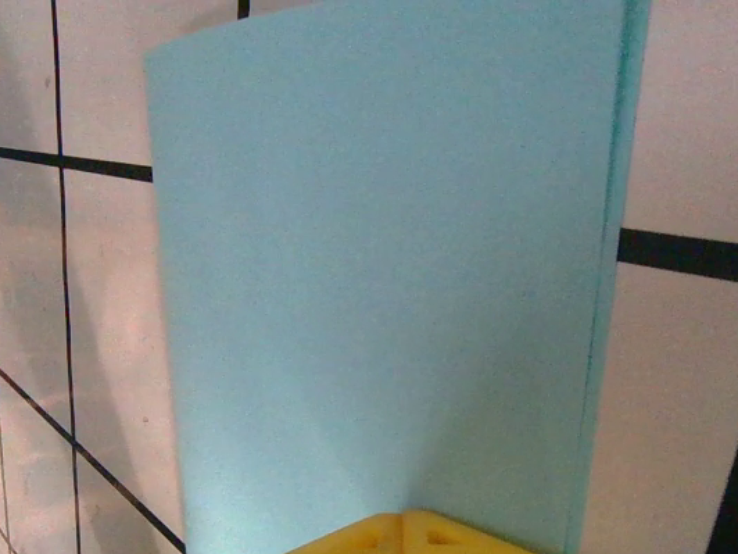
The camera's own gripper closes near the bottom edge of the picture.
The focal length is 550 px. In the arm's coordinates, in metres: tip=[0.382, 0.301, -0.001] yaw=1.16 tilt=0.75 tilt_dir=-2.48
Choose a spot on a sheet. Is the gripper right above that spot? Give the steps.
Sheet: pixel (379, 278)
Where the gripper would land: (404, 541)
Offset right in the image ~ 0.004 m
Offset up in the image ~ 0.044 m
Image right, in the arm's axes = (cos(yaw), sin(yaw)) = (cos(1.16), sin(1.16)) = (0.399, 0.917)
Image up, in the arm's axes = (-sin(yaw), cos(yaw)) = (-0.917, 0.399)
Move = offset right * image right + offset up * image up = 0.004 * (0.399, 0.917) + 0.044 * (-0.917, 0.399) = (-0.039, 0.021) m
Target = tip + move = (0.382, 0.301) + (-0.039, 0.021) = (0.343, 0.322) m
Distance to move = sqrt((-0.039)**2 + 0.021**2) = 0.044 m
Lined up (within 0.02 m)? 0.044 >= 0.02, so no
